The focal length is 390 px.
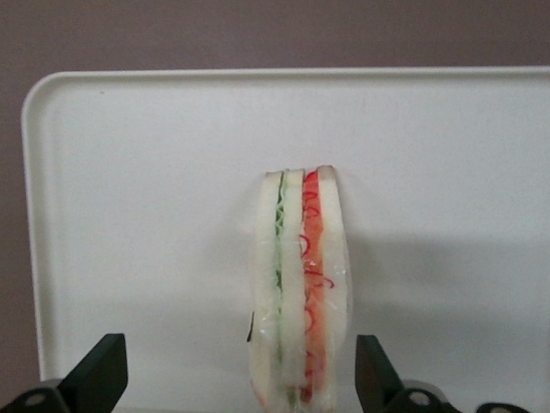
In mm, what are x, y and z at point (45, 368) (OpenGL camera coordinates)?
(-177, -125, -294)

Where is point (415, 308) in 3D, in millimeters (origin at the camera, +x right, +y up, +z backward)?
(97, -70, -266)

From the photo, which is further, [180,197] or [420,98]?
[180,197]

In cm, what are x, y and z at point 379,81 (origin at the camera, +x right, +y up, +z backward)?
(6.8, 8.1, -25.4)

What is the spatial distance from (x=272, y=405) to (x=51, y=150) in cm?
23.0

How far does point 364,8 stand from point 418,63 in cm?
4.9

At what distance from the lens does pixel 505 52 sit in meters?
0.245

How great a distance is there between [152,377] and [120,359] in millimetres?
167

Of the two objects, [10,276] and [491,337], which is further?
[10,276]

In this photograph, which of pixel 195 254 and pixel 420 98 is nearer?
pixel 420 98

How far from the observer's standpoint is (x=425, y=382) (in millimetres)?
270

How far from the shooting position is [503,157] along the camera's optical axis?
25.1 centimetres

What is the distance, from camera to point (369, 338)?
13.8 centimetres

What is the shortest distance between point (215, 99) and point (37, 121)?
13.1 centimetres

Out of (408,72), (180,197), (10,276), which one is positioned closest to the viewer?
(408,72)

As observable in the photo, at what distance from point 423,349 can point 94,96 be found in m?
0.290

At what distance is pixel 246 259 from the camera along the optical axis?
0.897ft

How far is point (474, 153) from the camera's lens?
25.2cm

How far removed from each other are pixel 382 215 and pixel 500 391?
0.490ft

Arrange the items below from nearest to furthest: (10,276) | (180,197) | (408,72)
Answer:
1. (408,72)
2. (180,197)
3. (10,276)

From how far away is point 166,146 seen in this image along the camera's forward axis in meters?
0.271

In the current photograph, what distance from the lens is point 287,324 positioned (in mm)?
189

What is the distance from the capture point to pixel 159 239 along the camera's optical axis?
0.278 metres
